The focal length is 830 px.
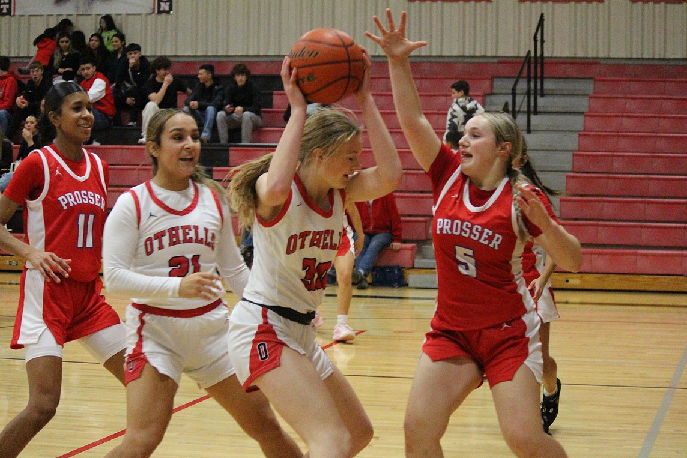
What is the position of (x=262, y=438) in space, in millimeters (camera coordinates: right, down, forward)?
(-285, 740, 2941)

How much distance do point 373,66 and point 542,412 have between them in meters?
10.2

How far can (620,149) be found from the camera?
1165 centimetres

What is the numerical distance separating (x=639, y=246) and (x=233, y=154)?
5.57 meters

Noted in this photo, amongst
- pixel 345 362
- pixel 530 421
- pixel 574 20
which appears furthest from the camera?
pixel 574 20

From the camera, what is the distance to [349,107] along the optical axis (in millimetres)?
12744

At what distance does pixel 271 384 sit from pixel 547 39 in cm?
1201

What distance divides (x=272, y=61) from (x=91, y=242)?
11331mm

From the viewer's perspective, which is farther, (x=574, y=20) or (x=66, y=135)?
(x=574, y=20)

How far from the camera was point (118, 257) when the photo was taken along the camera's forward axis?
290 centimetres

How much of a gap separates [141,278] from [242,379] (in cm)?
49

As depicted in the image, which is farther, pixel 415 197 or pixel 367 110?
pixel 415 197

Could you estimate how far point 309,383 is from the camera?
2.63 m

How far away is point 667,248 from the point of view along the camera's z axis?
1037 cm

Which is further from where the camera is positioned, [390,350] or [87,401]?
[390,350]

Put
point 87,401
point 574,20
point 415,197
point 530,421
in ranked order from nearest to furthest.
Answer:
point 530,421
point 87,401
point 415,197
point 574,20

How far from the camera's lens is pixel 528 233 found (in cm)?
296

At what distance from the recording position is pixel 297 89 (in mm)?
2833

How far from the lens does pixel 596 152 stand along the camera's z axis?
38.0ft

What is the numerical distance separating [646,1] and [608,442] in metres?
10.8

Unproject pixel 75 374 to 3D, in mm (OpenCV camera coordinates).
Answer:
(-1819, 992, 5671)

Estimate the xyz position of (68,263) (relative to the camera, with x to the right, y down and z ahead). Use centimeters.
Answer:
(-113, 14, 342)

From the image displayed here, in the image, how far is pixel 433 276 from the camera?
10.2 meters
